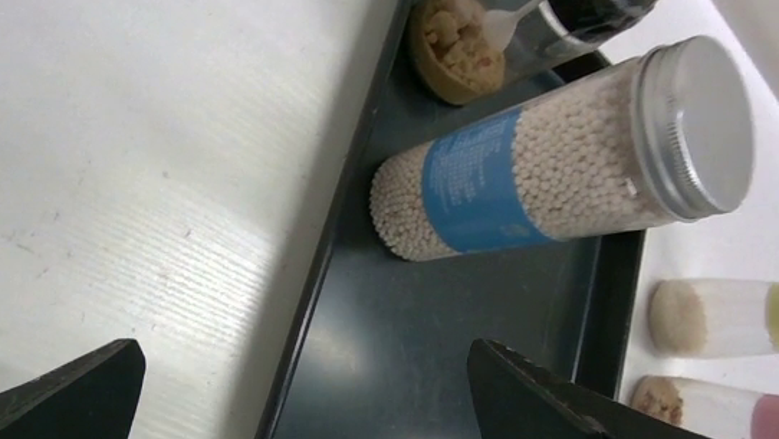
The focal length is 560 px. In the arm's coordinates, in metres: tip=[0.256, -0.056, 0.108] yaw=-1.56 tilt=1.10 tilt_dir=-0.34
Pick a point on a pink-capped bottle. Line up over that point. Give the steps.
Pink-capped bottle: at (720, 416)
Where the gripper would land: (177, 352)
Gap right in the picture ≈ 0.349 m
Gap up in the picture ≈ -0.043 m
Picture right, in the arm's axes = (cos(yaw), sin(yaw)) = (cos(-1.56), sin(-1.56)) = (0.011, -1.000)
Picture up, in the arm's axes = (-sin(yaw), cos(yaw)) = (1.000, 0.011)
Move = gap right × picture right + gap up × picture up = 0.349 × (0.011, -1.000) + (-0.043) × (1.000, 0.011) = (-0.039, -0.349) m
Goal = tip + move = (0.256, -0.056) + (-0.039, -0.349) = (0.217, -0.405) m
Length of the move = √((-0.039)² + (-0.349)²) = 0.351 m
Lined up before the move (within 0.02 m)? 0.351 ≥ 0.02, so no
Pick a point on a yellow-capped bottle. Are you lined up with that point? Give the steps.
Yellow-capped bottle: at (720, 313)
Where the gripper would land: (177, 352)
Gap right in the picture ≈ 0.372 m
Gap up in the picture ≈ 0.027 m
Picture right, in the arm's axes = (cos(yaw), sin(yaw)) = (cos(-1.56), sin(-1.56)) = (0.011, -1.000)
Picture up, in the arm's axes = (-sin(yaw), cos(yaw)) = (1.000, 0.011)
Move = gap right × picture right + gap up × picture up = 0.372 × (0.011, -1.000) + 0.027 × (1.000, 0.011) = (0.031, -0.372) m
Goal = tip + move = (0.256, -0.056) + (0.031, -0.372) = (0.287, -0.428) m
Length of the move = √(0.031² + (-0.372)²) = 0.373 m
Lined up (within 0.02 m)? 0.373 ≥ 0.02, so no
